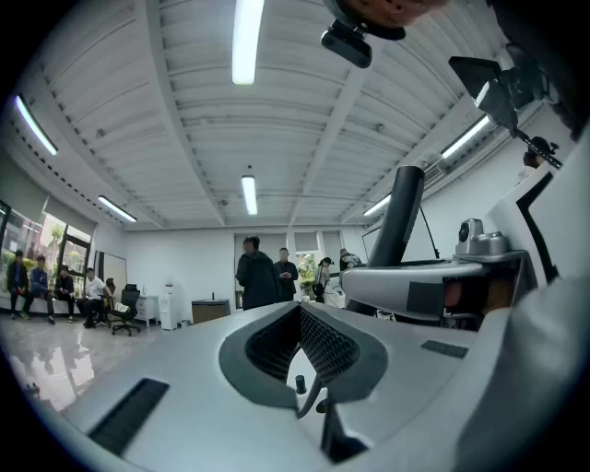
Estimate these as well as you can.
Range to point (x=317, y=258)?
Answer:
4166 mm
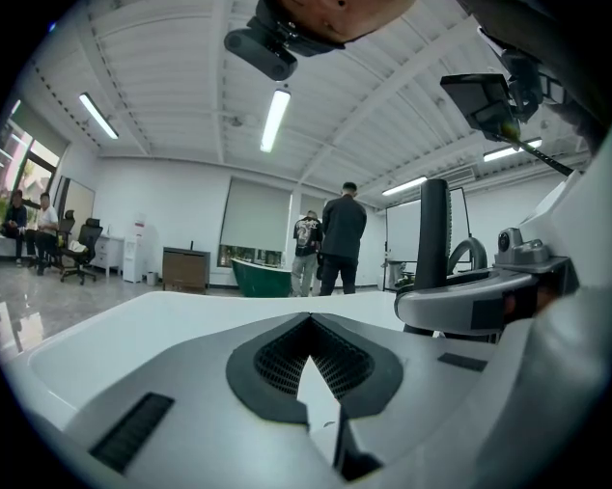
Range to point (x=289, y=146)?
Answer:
2453 mm
